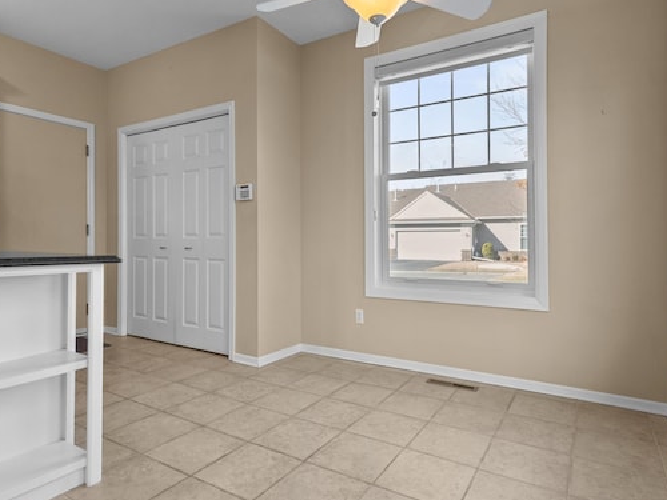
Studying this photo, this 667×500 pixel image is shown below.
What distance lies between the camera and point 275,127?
3.51 m

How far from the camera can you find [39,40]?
3807mm

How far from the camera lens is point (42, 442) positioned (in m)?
1.75

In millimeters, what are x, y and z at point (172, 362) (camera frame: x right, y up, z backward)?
(-1353, -944, -3468)

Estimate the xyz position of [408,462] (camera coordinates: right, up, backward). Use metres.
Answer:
(0.35, -0.98, -1.89)

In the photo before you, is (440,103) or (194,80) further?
(194,80)

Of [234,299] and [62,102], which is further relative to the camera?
[62,102]

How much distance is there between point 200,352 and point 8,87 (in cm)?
295

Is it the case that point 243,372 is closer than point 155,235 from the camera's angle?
Yes

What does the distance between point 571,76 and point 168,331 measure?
13.0ft

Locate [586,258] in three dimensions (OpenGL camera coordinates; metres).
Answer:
(1.60, -0.05, -2.54)

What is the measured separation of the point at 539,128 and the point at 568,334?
1357 mm

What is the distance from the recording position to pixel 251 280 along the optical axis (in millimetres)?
3388

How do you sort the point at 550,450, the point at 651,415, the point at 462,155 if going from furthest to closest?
the point at 462,155 → the point at 651,415 → the point at 550,450

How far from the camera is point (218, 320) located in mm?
3679

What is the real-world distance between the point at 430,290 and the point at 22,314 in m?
2.49

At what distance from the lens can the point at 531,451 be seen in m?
1.96

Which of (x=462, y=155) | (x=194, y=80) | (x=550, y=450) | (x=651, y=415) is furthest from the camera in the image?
(x=194, y=80)

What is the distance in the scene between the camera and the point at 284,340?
3.59 meters

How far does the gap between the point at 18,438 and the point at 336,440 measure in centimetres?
138

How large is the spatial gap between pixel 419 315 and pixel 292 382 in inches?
42.8

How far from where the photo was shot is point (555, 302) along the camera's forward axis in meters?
2.64

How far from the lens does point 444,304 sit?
3.06 metres
